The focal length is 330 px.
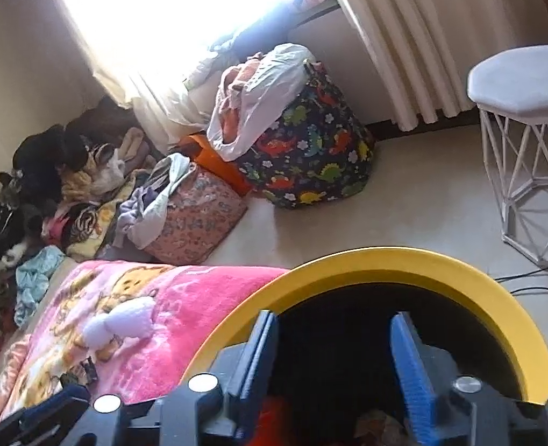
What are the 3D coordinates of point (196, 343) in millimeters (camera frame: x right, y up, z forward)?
(-86, -126, 331)

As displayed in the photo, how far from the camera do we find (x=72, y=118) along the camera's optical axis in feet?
7.372

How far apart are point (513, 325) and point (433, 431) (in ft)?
0.401

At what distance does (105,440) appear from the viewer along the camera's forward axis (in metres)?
0.057

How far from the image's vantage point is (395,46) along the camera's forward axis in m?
0.968

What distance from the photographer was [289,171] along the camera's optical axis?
122.2cm

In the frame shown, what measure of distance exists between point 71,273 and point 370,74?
1.328 metres

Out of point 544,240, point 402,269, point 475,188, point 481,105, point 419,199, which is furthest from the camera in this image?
point 419,199

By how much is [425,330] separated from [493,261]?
657 mm

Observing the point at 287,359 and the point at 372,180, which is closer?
the point at 287,359

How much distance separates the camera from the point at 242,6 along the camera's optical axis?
136.5 centimetres

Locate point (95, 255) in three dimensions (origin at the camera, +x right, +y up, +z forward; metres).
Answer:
(-0.991, -0.162, 1.619)

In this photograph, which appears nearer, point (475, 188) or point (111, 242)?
point (475, 188)

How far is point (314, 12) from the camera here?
1.161 metres

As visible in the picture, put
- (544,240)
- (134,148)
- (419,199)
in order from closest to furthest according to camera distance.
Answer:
(544,240)
(419,199)
(134,148)

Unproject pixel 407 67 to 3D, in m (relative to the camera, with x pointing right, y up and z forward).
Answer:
(0.446, 0.557, 0.999)

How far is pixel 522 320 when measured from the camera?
0.134 m

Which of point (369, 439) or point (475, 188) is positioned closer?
point (369, 439)

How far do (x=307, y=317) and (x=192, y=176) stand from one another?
141.3 cm

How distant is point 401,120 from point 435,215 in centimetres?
41.3

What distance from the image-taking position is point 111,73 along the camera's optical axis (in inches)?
69.45

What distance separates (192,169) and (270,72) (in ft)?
2.333

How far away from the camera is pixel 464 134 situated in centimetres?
112.8
